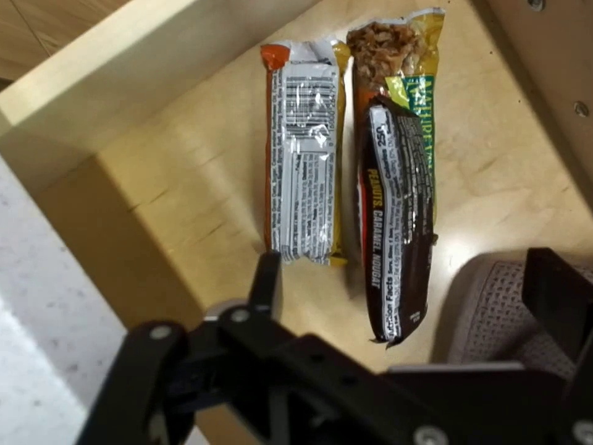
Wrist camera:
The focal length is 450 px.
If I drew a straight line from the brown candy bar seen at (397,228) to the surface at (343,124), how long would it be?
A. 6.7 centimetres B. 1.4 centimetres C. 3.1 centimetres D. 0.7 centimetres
A
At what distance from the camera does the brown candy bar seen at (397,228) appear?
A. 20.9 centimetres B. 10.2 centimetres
A
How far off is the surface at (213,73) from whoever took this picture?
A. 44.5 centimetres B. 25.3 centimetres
B
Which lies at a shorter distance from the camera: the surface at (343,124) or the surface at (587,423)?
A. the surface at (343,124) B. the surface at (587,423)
B
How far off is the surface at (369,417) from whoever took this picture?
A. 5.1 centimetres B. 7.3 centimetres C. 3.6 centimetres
B
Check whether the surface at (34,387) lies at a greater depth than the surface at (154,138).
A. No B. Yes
A
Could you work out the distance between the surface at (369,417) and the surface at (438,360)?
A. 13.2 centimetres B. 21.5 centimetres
B
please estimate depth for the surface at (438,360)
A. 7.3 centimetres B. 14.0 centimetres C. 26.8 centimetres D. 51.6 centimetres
C
